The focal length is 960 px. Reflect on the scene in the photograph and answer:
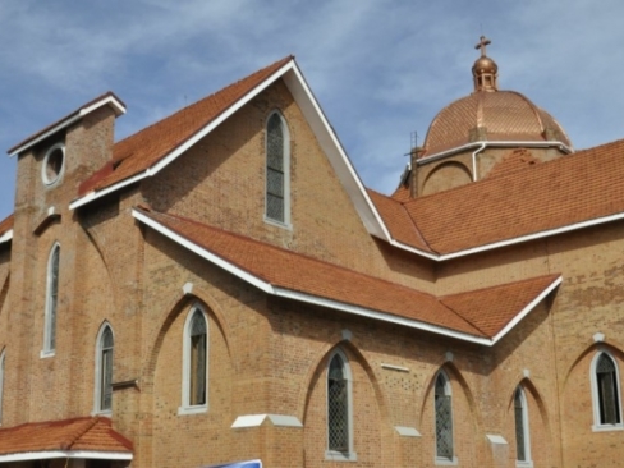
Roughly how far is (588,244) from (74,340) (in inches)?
505

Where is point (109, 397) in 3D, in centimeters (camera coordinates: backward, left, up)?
(-2009, 422, -339)

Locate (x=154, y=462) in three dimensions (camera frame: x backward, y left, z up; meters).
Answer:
(-18.66, 3.05, -4.41)

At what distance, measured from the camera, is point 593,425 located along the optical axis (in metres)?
23.7

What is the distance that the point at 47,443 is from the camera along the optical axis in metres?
18.0

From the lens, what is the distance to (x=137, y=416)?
61.5 feet

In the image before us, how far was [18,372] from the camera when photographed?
22.1 m

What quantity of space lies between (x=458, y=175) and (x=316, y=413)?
2071 cm

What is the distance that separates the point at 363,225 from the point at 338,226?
3.51 ft

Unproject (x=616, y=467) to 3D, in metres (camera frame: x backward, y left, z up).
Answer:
(-23.00, -7.32, -5.60)

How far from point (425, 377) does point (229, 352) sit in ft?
16.6

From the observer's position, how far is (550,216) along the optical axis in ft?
83.4

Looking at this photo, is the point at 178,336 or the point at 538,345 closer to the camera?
the point at 178,336

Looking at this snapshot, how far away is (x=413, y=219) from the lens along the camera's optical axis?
29.7 metres

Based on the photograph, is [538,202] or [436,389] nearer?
[436,389]

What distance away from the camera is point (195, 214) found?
68.3ft

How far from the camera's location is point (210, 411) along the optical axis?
712 inches

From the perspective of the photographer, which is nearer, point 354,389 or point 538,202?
point 354,389

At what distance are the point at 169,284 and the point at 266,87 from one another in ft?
19.8

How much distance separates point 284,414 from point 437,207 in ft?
44.5

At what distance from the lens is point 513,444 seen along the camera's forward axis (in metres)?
22.9
